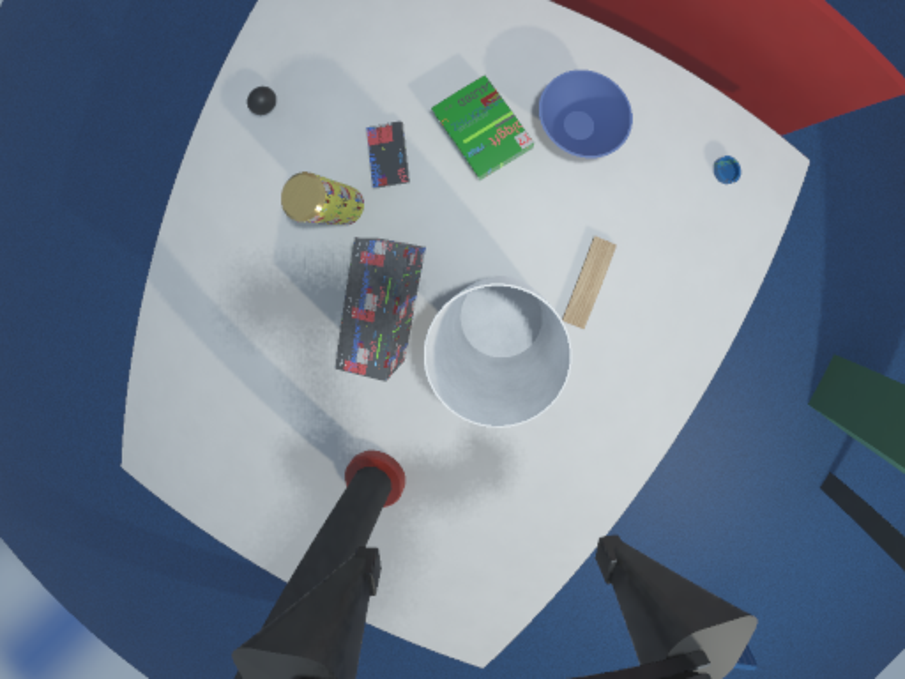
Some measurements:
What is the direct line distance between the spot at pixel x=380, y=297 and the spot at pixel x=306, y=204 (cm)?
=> 12.8
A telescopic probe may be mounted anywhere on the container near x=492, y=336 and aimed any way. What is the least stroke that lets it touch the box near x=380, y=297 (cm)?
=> 5.3
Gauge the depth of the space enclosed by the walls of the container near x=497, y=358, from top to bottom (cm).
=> 20.3
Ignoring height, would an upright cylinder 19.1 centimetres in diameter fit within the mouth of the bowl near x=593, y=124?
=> No.
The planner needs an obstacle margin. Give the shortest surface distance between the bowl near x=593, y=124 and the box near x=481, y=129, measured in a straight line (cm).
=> 2.2
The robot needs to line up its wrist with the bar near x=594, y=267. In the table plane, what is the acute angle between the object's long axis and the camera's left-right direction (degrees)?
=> 71
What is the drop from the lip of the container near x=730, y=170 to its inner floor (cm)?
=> 1.2
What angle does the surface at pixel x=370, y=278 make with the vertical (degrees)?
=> 90
